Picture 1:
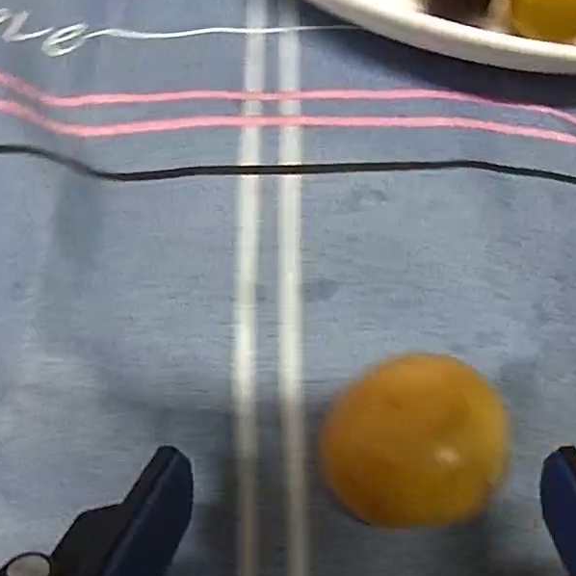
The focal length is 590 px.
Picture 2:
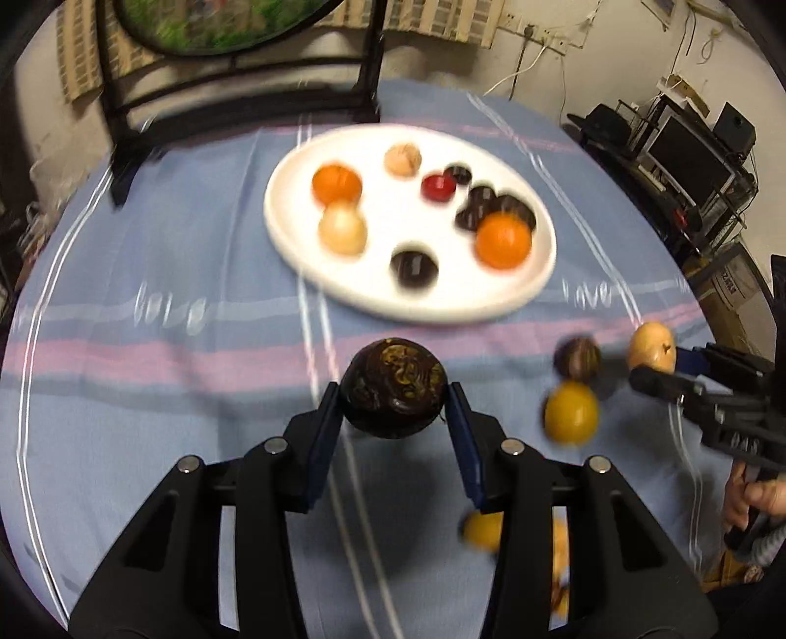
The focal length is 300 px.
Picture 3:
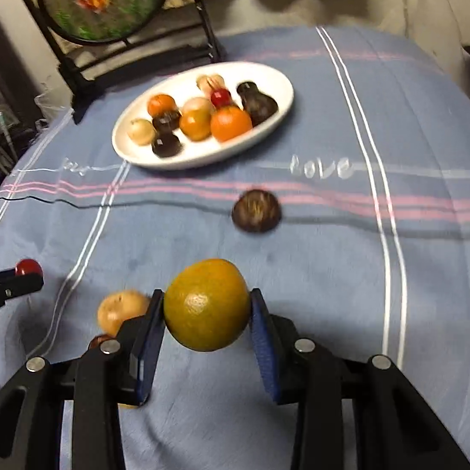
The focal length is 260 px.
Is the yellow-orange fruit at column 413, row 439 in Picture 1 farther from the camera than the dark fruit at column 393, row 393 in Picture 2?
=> yes
